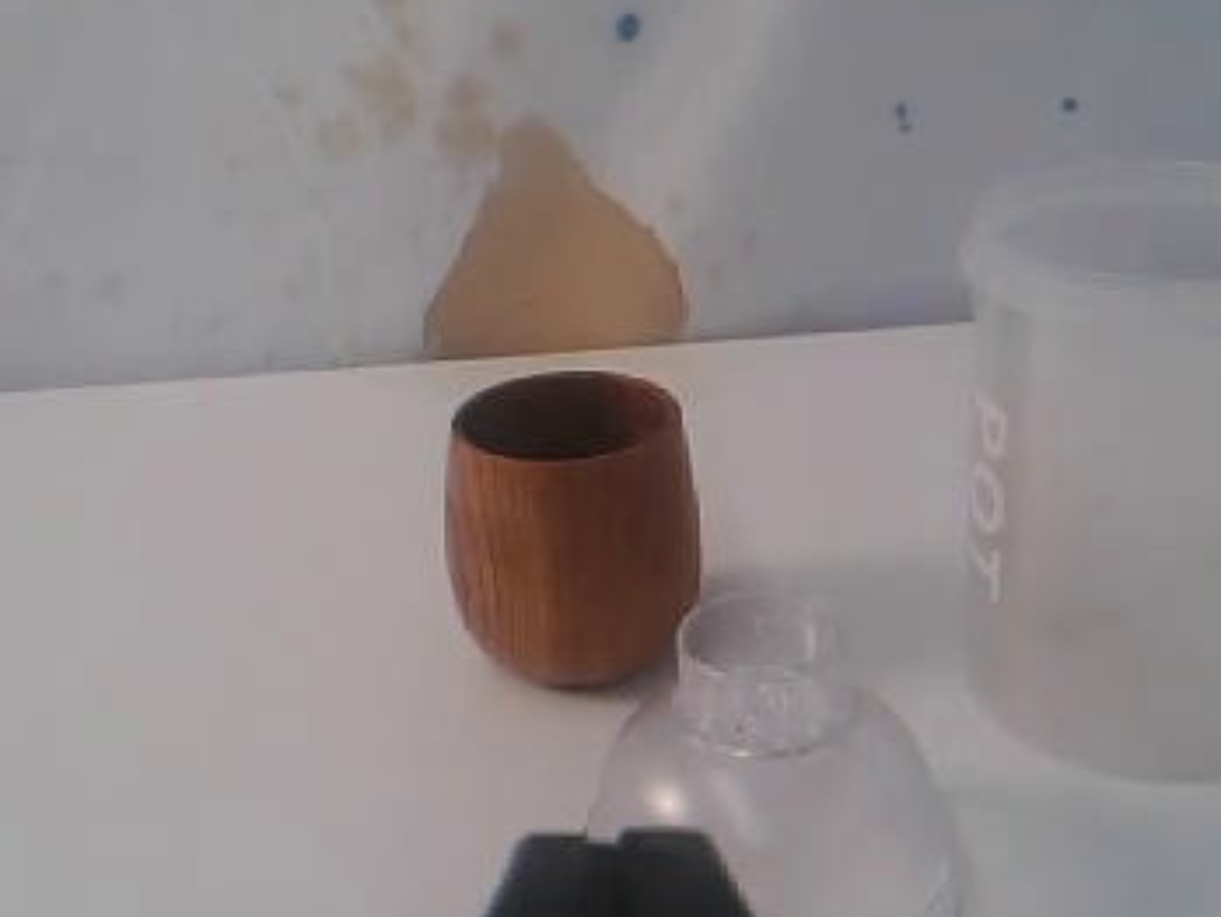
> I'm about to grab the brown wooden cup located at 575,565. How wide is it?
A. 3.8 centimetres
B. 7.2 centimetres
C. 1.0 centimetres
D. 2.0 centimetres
B. 7.2 centimetres
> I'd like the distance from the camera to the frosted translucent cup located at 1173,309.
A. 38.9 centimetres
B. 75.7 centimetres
A. 38.9 centimetres
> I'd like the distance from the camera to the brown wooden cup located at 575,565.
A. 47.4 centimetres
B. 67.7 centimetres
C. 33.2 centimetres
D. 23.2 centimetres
A. 47.4 centimetres
